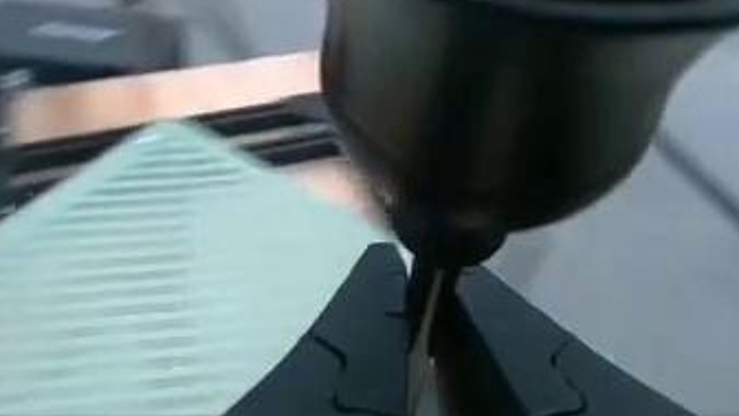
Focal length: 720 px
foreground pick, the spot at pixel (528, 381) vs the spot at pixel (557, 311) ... The spot at pixel (528, 381)
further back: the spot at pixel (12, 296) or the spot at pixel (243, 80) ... The spot at pixel (243, 80)
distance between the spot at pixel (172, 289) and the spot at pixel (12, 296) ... 8 cm
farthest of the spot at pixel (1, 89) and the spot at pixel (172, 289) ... The spot at pixel (1, 89)
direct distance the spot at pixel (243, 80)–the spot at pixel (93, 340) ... 46 cm
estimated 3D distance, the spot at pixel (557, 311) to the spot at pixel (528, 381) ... 173 cm
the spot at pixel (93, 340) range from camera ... 36 cm
